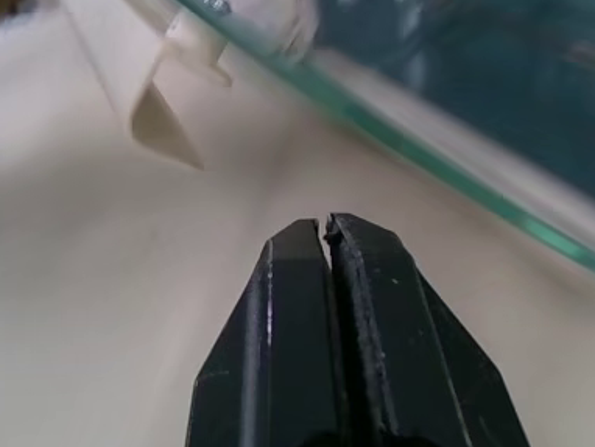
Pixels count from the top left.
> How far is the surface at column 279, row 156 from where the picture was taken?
32.8 centimetres
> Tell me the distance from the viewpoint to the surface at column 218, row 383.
6.3 centimetres
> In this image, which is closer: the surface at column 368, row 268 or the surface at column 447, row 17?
The surface at column 368, row 268
